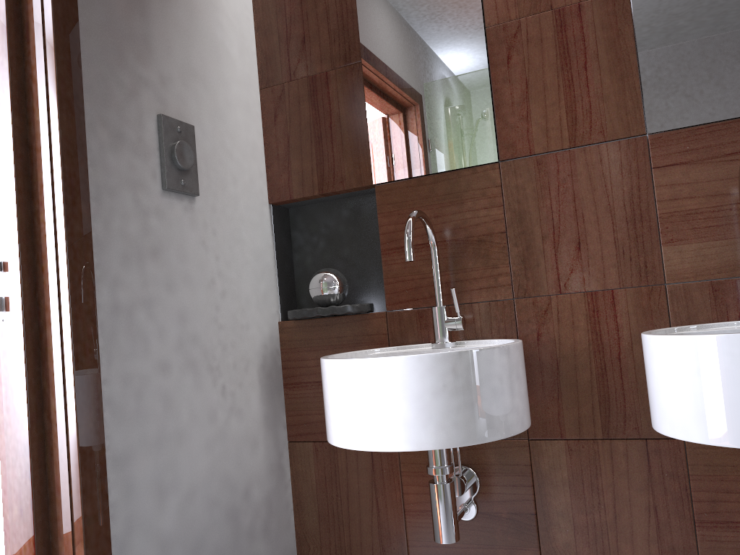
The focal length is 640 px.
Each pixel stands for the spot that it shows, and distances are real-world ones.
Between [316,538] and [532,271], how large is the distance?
88cm

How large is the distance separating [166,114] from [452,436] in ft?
2.97

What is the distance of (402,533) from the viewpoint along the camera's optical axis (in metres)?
1.55

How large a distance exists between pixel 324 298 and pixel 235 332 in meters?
0.23

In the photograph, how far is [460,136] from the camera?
4.96 ft

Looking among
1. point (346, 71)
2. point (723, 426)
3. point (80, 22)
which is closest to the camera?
point (723, 426)

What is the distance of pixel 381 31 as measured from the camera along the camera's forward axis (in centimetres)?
160

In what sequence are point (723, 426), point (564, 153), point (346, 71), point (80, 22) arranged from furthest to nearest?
point (346, 71), point (564, 153), point (80, 22), point (723, 426)

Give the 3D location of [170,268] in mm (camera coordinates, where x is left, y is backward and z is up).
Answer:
(420, -1352, 19)

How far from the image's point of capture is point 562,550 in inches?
55.2

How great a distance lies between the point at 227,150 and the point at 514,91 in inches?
27.6

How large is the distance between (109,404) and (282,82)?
970 millimetres

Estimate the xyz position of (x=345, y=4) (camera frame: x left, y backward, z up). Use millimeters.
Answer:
(62, -1652, 703)

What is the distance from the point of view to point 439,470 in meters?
1.33

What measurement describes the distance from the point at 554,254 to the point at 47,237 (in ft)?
3.35

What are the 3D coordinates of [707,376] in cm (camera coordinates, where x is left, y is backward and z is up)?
(-51, -96, -15)

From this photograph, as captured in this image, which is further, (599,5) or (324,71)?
(324,71)

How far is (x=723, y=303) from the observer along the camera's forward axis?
4.23ft

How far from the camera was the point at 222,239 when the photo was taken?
5.00ft

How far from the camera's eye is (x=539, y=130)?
144 cm

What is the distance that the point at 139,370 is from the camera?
1239 mm

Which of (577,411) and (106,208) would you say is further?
(577,411)

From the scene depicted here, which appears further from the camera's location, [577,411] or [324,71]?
[324,71]
